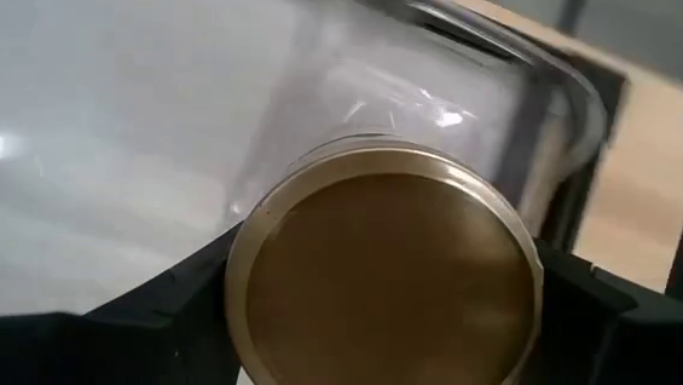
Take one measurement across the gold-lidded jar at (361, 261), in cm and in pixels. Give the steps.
Actual size ≈ 5.9 cm
Endpoints: (229, 261), (538, 261)
Size in pixels = 538 − 229 = 309 px
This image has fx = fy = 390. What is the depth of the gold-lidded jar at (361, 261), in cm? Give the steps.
Distance from the camera = focal length × actual size ÷ size in pixels = 390 × 5.9 ÷ 309 = 7.4 cm
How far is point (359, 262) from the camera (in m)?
0.075
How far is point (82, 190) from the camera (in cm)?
27.8
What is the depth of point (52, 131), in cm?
27.5
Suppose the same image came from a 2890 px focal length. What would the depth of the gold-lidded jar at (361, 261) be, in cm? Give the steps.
Distance from the camera = focal length × actual size ÷ size in pixels = 2890 × 5.9 ÷ 309 = 55.2 cm
